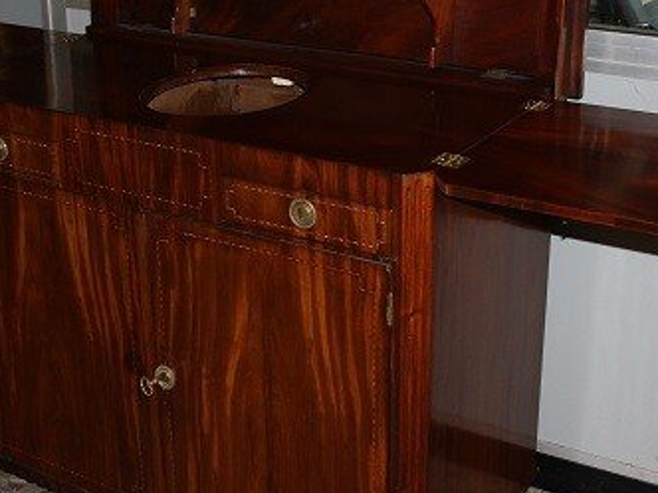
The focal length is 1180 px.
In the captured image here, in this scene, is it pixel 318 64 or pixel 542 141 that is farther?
pixel 318 64

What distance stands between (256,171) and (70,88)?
1.73ft

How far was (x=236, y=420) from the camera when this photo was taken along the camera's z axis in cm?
212

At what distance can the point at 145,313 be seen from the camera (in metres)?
2.15

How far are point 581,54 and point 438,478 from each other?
30.8 inches

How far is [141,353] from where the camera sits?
218 cm

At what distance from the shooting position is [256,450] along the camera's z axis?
6.95 feet

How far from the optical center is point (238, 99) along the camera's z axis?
237cm

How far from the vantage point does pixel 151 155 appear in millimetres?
1994

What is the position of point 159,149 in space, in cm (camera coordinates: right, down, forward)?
(-29, -16, 198)

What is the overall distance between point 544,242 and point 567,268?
172mm

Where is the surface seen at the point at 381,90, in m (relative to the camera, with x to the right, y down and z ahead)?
(0.10, -0.29, 2.16)

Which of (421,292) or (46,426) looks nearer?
(421,292)

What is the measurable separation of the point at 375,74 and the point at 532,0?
1.09 ft

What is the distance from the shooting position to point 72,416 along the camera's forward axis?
2360mm

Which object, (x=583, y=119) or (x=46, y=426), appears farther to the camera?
(x=46, y=426)

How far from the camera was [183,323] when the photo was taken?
2.10m

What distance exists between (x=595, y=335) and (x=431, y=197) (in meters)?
0.85

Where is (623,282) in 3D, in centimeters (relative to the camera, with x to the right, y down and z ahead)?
(59, 7, 240)

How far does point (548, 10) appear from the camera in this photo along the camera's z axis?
205cm

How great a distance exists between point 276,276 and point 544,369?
84 cm
